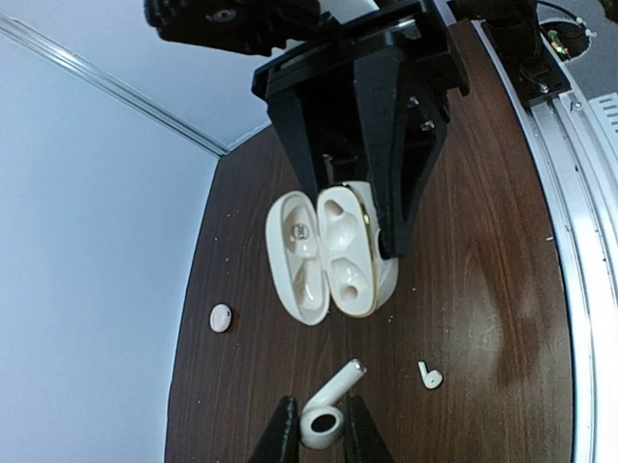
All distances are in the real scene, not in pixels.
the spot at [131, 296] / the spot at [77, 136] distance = 398 mm
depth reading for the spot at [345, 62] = 121 mm
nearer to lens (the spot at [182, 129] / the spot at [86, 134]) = the spot at [86, 134]
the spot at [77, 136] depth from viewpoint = 614 mm
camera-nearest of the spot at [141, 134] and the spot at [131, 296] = the spot at [131, 296]
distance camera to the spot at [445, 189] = 355 mm
